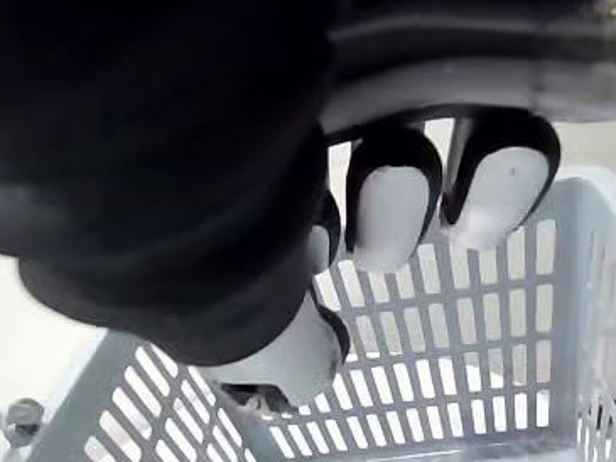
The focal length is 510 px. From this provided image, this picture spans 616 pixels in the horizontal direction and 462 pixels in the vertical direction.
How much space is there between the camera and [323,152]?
0.07 metres

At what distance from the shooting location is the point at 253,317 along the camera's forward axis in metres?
0.08

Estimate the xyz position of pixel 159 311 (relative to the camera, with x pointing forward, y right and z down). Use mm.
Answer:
(69, -20, 11)

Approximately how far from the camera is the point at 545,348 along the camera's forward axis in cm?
33.7

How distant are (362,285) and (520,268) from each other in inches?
3.88

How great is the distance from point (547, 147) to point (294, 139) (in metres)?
0.06

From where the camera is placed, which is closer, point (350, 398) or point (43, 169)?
point (43, 169)

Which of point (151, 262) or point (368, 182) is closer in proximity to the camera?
point (151, 262)

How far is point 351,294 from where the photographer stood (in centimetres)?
33.9

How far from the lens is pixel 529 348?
0.34m

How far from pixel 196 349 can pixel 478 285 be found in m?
0.28

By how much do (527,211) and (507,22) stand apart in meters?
0.05

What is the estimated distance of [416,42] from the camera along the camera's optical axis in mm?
77

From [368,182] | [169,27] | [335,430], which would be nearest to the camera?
[169,27]

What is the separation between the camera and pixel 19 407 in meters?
0.24

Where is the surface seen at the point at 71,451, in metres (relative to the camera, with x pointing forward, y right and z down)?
(0.245, -0.117, 0.109)

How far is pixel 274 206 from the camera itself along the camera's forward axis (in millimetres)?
66

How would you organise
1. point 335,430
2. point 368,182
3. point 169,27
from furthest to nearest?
1. point 335,430
2. point 368,182
3. point 169,27

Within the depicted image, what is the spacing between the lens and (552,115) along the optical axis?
0.292ft

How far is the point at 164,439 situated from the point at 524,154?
0.953ft

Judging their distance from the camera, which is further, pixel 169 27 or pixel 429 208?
pixel 429 208

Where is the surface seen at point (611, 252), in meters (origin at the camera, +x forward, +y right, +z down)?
(0.248, 0.147, 0.011)

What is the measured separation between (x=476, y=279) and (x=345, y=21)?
285 millimetres
